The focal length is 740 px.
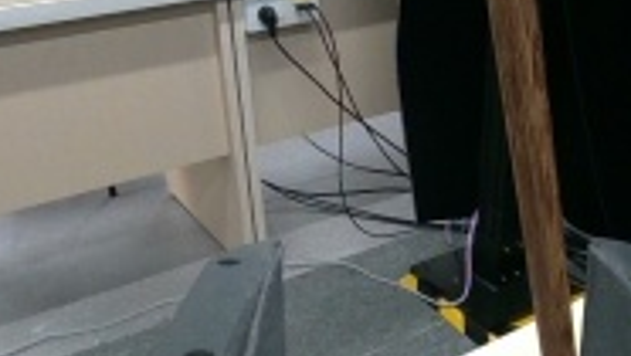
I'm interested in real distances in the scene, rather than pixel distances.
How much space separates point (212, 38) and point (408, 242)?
744mm

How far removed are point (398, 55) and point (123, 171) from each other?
0.627 meters

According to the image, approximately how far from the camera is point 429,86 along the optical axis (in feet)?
5.128

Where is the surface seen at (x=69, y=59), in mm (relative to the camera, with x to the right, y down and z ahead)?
(-459, -220, 1449)

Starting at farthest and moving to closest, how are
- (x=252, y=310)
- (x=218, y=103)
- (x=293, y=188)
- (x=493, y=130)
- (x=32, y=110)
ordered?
(x=293, y=188)
(x=218, y=103)
(x=493, y=130)
(x=32, y=110)
(x=252, y=310)

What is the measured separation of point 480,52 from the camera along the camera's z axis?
152.6cm

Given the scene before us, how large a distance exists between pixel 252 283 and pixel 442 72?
4.924 ft

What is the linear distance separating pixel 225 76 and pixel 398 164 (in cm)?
84.4

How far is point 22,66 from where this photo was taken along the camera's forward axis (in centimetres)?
140.8

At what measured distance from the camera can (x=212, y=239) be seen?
203.1 cm

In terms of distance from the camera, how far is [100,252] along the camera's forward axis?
78.92 inches

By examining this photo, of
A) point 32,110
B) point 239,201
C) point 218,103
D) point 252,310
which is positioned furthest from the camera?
point 239,201

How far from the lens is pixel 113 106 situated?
1532 mm

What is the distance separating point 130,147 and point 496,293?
875mm

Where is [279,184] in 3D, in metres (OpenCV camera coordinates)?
(-0.104, 0.024, 2.270)

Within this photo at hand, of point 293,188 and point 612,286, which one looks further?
point 293,188

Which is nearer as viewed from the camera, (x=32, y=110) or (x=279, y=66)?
(x=32, y=110)

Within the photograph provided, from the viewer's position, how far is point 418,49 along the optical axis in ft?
4.992

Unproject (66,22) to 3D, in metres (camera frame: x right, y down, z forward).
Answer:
(-0.452, -0.282, 1.415)

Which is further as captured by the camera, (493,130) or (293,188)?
(293,188)

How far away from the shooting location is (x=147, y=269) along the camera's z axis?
6.259ft

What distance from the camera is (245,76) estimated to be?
1.640 meters

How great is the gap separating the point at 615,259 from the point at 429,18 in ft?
4.746
